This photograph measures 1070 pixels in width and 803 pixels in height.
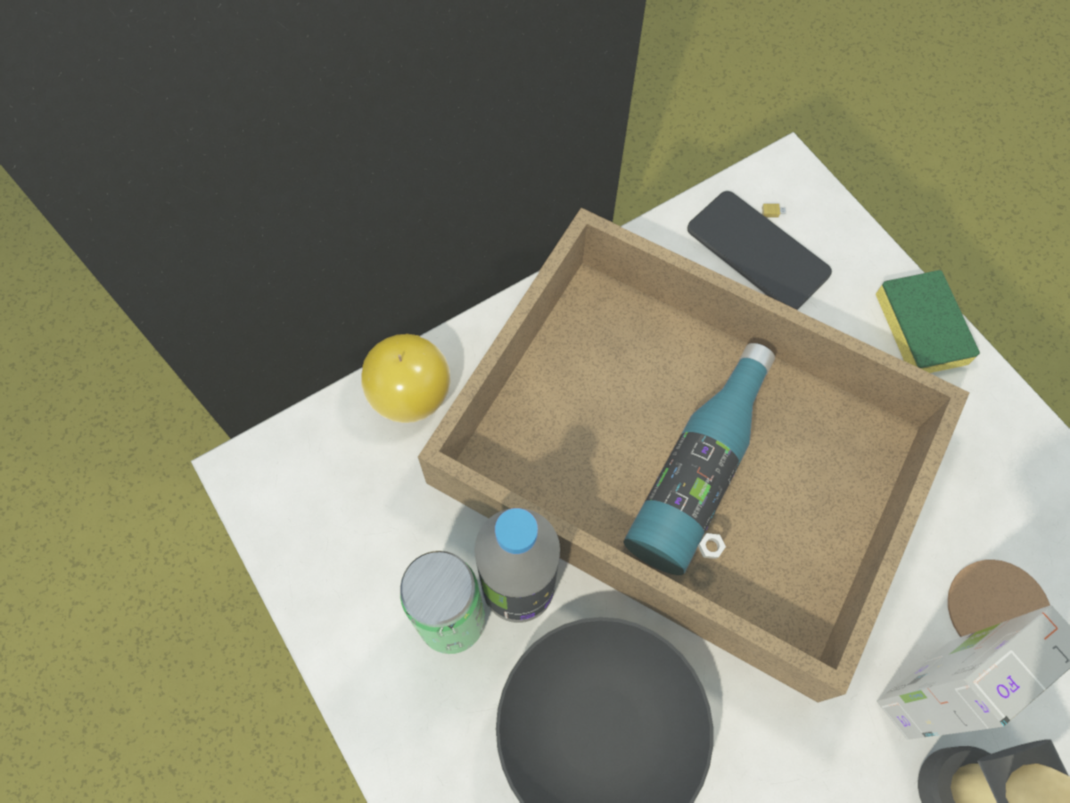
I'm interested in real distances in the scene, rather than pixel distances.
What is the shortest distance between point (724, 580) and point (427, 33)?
66.5 centimetres

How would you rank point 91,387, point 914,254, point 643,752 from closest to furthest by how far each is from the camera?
point 643,752 → point 91,387 → point 914,254

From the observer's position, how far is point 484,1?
1013 millimetres

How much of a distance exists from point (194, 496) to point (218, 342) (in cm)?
59.2

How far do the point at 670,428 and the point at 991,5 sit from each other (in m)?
1.981

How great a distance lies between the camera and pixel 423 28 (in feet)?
3.267

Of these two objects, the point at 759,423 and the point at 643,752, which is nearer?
the point at 643,752

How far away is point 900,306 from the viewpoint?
2.984ft

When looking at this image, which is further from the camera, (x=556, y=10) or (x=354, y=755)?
(x=556, y=10)

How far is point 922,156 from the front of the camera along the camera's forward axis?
207.0 centimetres

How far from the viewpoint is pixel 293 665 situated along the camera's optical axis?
1614 mm

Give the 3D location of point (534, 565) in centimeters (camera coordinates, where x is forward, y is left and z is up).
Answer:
(67.0, 0.0, -12.1)

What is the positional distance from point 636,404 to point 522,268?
29.04 inches

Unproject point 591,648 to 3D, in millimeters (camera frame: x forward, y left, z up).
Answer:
(778, -49, -212)

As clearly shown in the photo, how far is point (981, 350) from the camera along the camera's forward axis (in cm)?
92.0

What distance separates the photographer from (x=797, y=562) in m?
0.829

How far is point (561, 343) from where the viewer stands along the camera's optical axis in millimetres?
915
